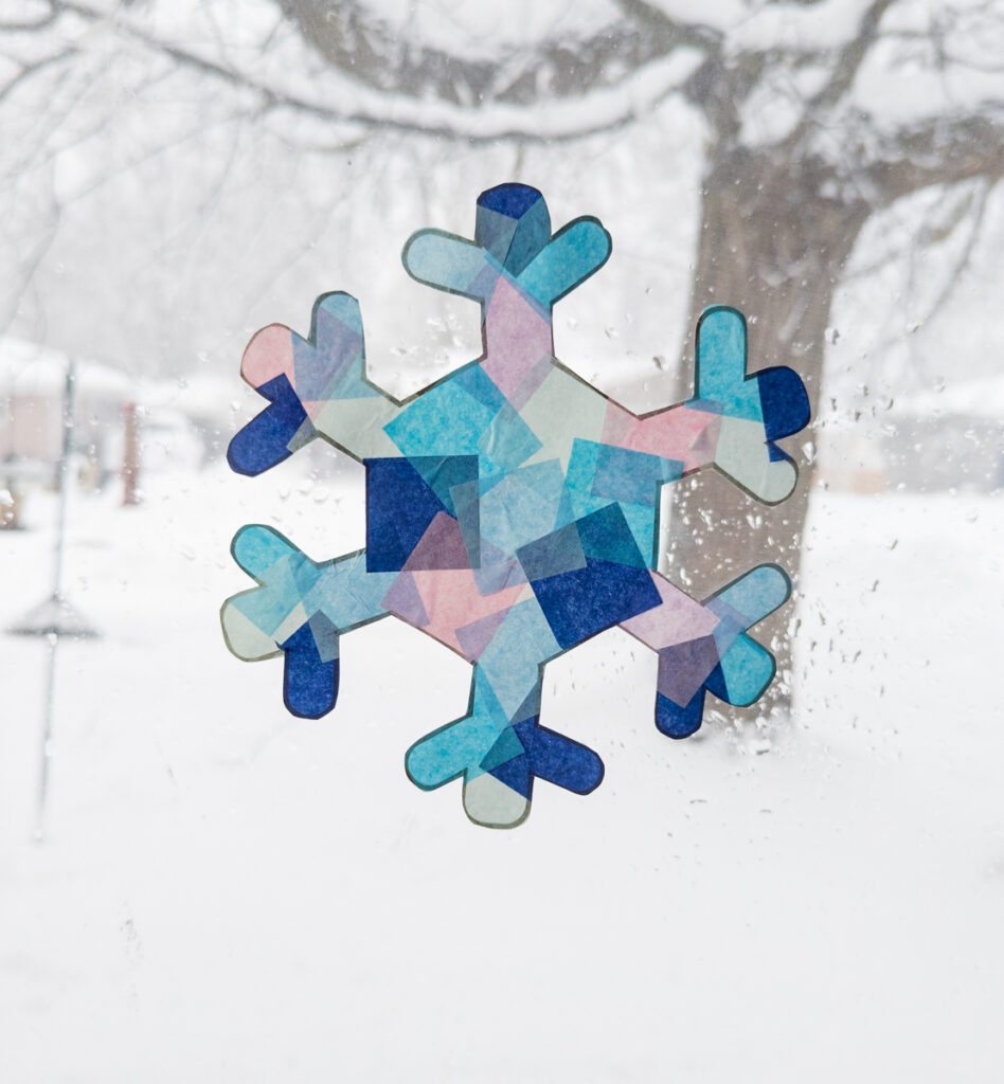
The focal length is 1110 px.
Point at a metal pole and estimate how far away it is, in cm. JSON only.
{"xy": [57, 602], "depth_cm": 406.7}
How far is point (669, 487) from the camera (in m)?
3.94
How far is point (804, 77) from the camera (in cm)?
394.7
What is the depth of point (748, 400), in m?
3.90
